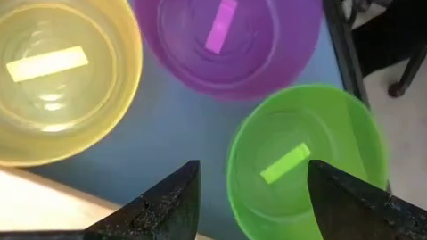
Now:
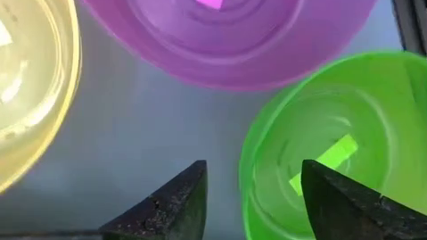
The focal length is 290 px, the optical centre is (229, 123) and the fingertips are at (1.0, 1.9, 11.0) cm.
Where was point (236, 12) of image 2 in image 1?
[231, 56]
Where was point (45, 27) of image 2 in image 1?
[108, 56]
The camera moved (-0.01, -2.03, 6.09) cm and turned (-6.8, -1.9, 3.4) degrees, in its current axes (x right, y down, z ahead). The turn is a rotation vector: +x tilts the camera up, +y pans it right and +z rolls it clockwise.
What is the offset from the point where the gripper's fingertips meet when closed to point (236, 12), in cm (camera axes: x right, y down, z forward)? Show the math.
Same point in image 1: (231, 56)
Lens distortion: small
Corrected for the turn = (231, 56) rotated by (6.8, 1.9, -3.4) degrees = (236, 18)
Shift in y = 18 - 12 = 6 px, too small to triangulate
Depth: about 12.9 cm
Right of the camera = (x - centre x) * depth / focal length = (236 - 229) * 12.9 / 290 = 0.3 cm
Down from the camera = (y - centre y) * depth / focal length = (12 - 123) * 12.9 / 290 = -4.9 cm
From the fingertips = (right, down, depth) - fingertips = (0.3, -4.9, 12.9) - (1.0, 1.9, 11.0) = (-0.7, -6.8, 1.9) cm
Between the fingers? no
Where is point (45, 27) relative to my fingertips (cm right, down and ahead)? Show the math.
Same point in image 1: (108, 56)
Lens distortion: small
Corrected for the turn = (108, 56) rotated by (6.8, 1.9, -3.4) degrees = (110, 27)
Shift in x = 110 - 45 = 65 px
Pixels from centre = 110 - 229 = -119 px
Depth = (focal length * move right - pixels from centre * move ahead) / shift = (290 * (-0.01) - (-119) * 6.09) / 65 = (-2.9 - (-724.71)) / 65 = 721.81 / 65 = 11.1 cm
Right of the camera = (x - centre x) * depth / focal length = (45 - 229) * 11.1 / 290 = -7.0 cm
Down from the camera = (y - centre y) * depth / focal length = (27 - 123) * 11.1 / 290 = -3.7 cm
From the fingertips = (right, down, depth) - fingertips = (-7.0, -3.7, 11.1) - (1.0, 1.9, 11.0) = (-8.0, -5.6, 0.1) cm
Between the fingers? no
